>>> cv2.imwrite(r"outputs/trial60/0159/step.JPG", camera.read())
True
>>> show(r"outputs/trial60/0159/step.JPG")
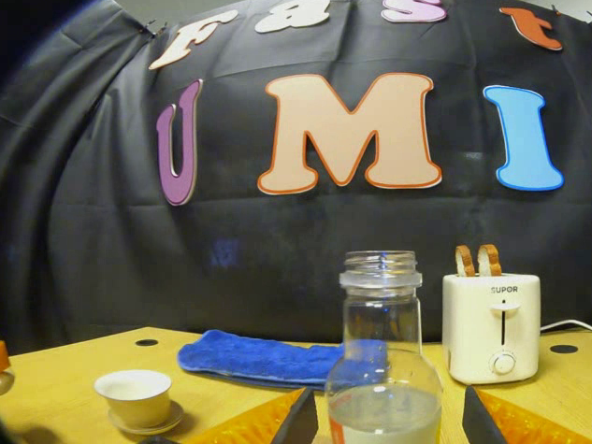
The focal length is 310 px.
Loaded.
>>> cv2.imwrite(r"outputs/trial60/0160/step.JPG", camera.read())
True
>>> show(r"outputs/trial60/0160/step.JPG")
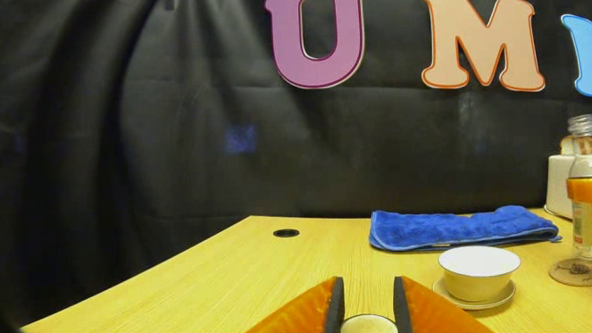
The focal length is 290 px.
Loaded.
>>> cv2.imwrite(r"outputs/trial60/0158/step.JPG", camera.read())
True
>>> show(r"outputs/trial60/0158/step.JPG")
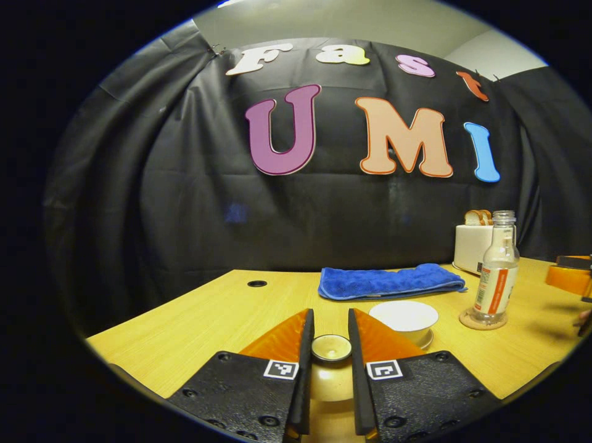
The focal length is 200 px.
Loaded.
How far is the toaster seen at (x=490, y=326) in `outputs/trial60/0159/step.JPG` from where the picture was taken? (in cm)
28.0 centimetres.

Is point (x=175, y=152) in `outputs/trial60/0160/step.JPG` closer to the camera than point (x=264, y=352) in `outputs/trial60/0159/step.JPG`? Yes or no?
No.

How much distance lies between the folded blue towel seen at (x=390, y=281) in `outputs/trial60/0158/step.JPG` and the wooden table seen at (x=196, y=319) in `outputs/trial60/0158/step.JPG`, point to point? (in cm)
38.7 centimetres.

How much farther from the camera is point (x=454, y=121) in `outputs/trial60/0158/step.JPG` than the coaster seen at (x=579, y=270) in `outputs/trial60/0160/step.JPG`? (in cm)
26.3 centimetres.

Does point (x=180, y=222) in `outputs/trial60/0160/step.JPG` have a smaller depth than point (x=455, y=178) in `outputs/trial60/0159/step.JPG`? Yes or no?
No.

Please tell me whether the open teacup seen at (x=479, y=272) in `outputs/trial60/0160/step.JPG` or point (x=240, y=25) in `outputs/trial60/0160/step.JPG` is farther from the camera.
Point (x=240, y=25) in `outputs/trial60/0160/step.JPG`.

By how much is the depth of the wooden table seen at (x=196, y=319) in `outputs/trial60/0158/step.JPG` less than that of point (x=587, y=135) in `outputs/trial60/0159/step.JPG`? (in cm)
16.3 centimetres.

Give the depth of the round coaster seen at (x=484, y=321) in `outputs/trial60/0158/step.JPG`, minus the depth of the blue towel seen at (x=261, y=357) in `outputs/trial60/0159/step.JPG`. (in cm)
-24.7 centimetres.

